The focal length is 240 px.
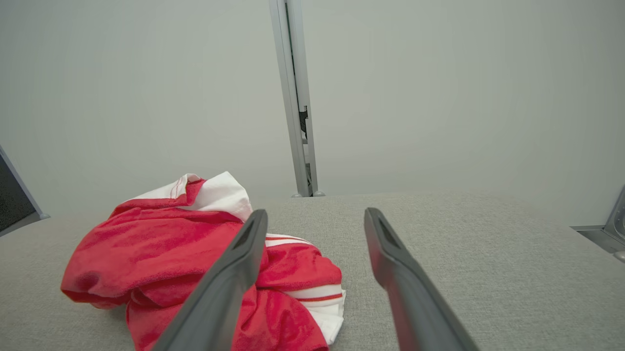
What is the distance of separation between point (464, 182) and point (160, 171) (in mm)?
934

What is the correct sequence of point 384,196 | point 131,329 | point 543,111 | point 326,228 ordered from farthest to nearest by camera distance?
point 543,111 → point 384,196 → point 326,228 → point 131,329

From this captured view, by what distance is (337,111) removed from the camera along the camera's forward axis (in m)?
0.657

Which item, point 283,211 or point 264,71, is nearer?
point 283,211

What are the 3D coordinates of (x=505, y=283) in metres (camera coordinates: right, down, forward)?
(0.196, 0.090, 0.237)

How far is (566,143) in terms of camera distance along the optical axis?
63.4 cm

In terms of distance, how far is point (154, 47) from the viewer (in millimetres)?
603

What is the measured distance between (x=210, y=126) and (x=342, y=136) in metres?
0.375

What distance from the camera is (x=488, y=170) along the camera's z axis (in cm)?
69.2

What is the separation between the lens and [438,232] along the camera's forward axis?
1.049 feet

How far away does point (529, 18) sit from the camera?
52.1 centimetres

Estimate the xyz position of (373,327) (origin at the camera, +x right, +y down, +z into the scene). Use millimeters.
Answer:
(54, 115, 207)

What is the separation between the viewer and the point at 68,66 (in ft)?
2.060

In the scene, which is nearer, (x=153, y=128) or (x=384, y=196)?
(x=384, y=196)

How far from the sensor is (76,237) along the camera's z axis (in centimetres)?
39.9

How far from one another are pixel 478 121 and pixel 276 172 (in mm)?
579

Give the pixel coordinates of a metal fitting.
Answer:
(613, 220)

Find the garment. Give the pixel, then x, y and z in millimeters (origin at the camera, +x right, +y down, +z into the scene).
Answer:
(160, 259), at (-113, 49, 181)

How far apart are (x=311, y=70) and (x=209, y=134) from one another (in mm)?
338
